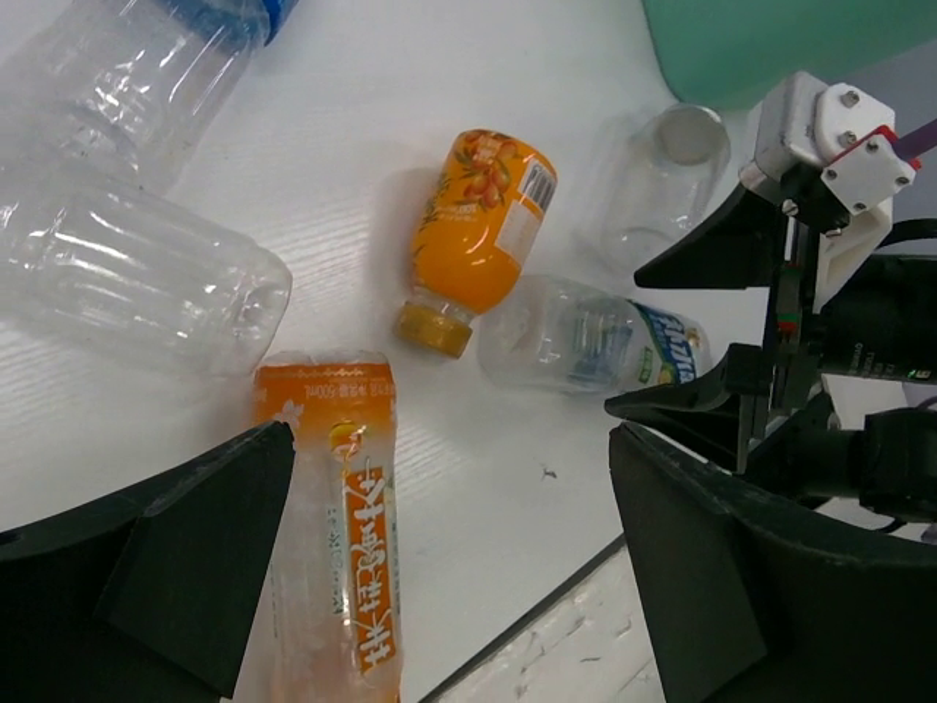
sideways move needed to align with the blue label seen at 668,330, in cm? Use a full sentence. The TCP must translate sideways to align with the blue label seen at 668,330, by 13.2 cm to the right.
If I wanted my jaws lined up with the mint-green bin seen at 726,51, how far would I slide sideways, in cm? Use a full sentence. The lateral offset of the mint-green bin seen at 726,51 from the gripper fingertips is 20.7 cm to the right.
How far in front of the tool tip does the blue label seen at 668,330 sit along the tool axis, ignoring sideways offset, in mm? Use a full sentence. Along the tool axis, the blue label seen at 668,330 sits beyond the tool tip by 165 mm.
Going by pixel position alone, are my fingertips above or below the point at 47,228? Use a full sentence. The fingertips appear below the point at 47,228 in the picture.
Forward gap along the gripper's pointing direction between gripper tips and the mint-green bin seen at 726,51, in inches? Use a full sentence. Only counting the approach direction, the mint-green bin seen at 726,51 is forward of the fingertip plane by 15.2 in.
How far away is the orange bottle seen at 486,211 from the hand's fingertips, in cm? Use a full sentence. The Euclidean distance from the gripper fingertips to the orange bottle seen at 486,211 is 16.8 cm.
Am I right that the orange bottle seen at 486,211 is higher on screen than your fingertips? Yes.
